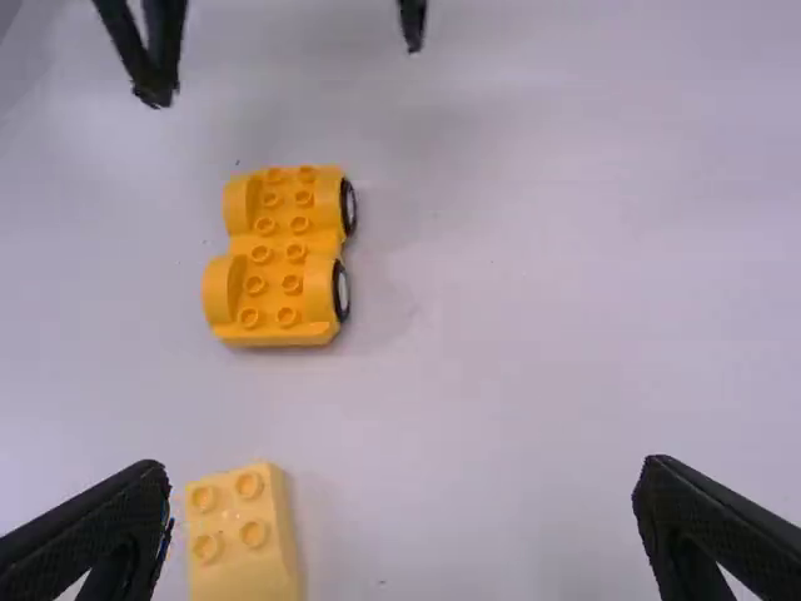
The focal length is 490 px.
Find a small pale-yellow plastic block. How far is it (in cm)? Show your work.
Position in the image: (243, 556)
Edges: (190, 536), (292, 531)
Span in pixels = √((292 - 190)² + (536 - 531)²) = 102 px
Real span ≈ 3.4 cm
Depth = focal length · real span / span in pixels = 490 · 3.4 / 102 = 16.3 cm
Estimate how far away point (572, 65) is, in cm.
29.6
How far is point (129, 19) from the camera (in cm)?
16.8
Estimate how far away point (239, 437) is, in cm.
20.1
